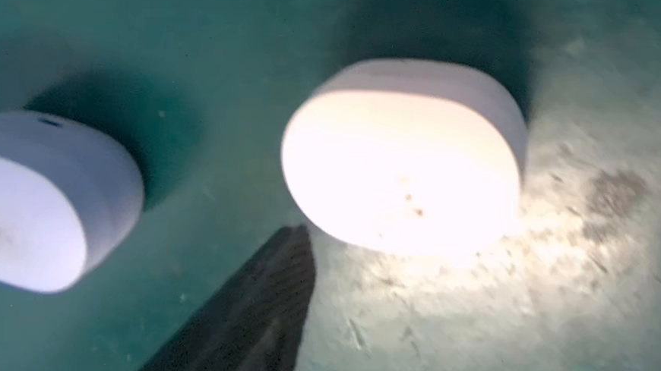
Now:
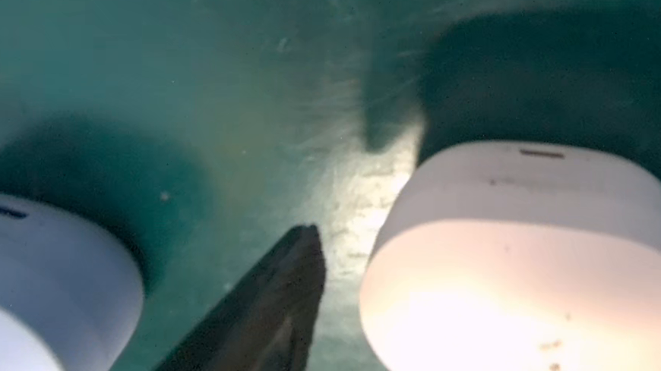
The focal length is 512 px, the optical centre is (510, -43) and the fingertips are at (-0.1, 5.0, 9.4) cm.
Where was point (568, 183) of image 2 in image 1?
[427, 75]
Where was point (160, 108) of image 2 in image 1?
[161, 45]
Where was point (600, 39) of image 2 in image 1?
out of view
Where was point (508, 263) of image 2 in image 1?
[377, 120]
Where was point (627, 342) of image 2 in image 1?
[458, 179]
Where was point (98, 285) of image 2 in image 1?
[110, 173]
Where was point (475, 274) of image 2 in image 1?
[354, 127]
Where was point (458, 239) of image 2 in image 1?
[344, 105]
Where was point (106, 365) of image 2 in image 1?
[112, 237]
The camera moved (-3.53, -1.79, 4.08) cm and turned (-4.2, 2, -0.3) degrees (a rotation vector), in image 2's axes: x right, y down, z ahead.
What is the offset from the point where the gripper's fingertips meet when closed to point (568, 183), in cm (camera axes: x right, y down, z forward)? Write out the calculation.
Match in image 1: (427, 75)
Lens distortion: small
With the camera's turn undone = (427, 75) rotated by (4.2, -2, 0.3) degrees = (409, 36)
Shift in x = 409 - 568 = -159 px
Pixels from centre = 409 - 510 = -101 px
Depth = (focal length · move right - pixels from centre · move ahead) / shift = (512 · (-3.53) - (-101) · 4.08) / (-159) = (-1807.36 - (-412.08)) / (-159) = -1395.28 / (-159) = 8.8 cm
Right of the camera ≈ 1.0 cm
Down from the camera ≈ 3.7 cm
Offset = (right, down, depth) - fingertips = (1.0, 3.7, 8.8) - (-0.1, 5.0, 9.4) = (1.1, -1.3, -0.6) cm
Would the fingertips close on that exact spot? maybe
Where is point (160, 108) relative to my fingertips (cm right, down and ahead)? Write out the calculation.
Match in image 1: (161, 45)
Lens distortion: small
With the camera's turn undone = (161, 45) rotated by (4.2, -2, 0.3) degrees = (137, 7)
Shift in y = 7 - 108 = -101 px
Pixels from centre = 7 - (-43) = 50 px
Depth = (focal length · move down - pixels from centre · move ahead) / shift = (512 · (-1.79) - 50 · 4.08) / (-101) = (-916.48 - 204) / (-101) = -1120.48 / (-101) = 11.1 cm
Right of the camera ≈ -7.6 cm
Down from the camera ≈ 3.1 cm
Offset = (right, down, depth) - fingertips = (-7.6, 3.1, 11.1) - (-0.1, 5.0, 9.4) = (-7.5, -1.9, 1.7) cm
Would the fingertips close on that exact spot? no
